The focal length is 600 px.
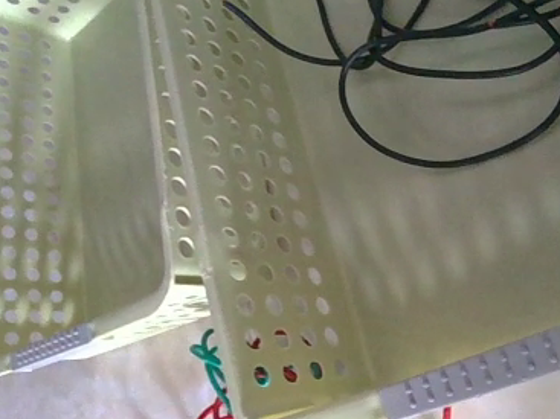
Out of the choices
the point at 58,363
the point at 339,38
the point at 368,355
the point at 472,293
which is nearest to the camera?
the point at 472,293

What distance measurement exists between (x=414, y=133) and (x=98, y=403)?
0.292 metres

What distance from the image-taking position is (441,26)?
0.909 ft

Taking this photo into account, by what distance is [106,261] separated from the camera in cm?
43.6

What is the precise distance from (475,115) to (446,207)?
4.2 cm

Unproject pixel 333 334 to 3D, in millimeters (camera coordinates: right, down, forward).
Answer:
(25, 57, 272)

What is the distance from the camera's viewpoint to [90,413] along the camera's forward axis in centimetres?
42.6

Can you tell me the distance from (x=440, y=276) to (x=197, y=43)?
15.9 cm

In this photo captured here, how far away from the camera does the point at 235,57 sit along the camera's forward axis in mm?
321

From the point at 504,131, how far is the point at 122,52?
0.313 meters

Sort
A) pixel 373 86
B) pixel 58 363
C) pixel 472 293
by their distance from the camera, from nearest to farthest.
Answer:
pixel 472 293
pixel 373 86
pixel 58 363

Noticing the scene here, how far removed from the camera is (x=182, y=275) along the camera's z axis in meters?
0.262

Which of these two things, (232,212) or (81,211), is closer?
(232,212)

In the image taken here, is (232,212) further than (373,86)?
No

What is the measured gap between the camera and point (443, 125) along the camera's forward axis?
268 mm

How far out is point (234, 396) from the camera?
0.722ft

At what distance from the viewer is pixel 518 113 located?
0.245m

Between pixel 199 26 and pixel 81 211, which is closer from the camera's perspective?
pixel 199 26

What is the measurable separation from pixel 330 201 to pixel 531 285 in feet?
0.365

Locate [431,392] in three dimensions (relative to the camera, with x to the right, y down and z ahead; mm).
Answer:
(44, 53, 167)

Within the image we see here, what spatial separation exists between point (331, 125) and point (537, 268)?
131mm

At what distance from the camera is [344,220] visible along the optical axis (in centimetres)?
29.8

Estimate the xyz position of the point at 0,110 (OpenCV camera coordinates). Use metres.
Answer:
(-0.201, -0.071, 0.460)
